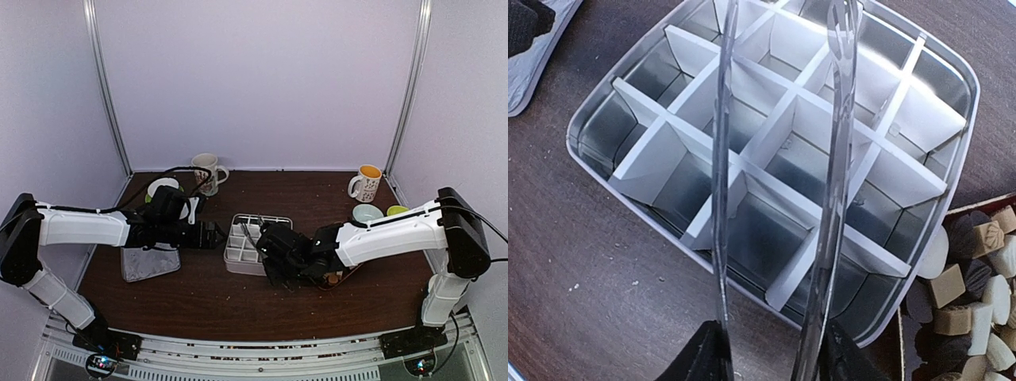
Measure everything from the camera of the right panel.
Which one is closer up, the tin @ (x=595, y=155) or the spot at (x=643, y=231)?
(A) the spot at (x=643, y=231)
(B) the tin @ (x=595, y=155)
(B)
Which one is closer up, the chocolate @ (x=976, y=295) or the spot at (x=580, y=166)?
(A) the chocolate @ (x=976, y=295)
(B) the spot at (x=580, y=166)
(A)
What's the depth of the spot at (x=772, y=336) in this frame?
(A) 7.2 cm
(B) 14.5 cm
(B)
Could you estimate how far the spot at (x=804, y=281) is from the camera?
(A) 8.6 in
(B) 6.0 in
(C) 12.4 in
(B)
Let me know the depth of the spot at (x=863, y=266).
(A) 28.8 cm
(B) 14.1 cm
(B)
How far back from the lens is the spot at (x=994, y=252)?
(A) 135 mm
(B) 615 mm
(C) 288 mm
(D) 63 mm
(A)
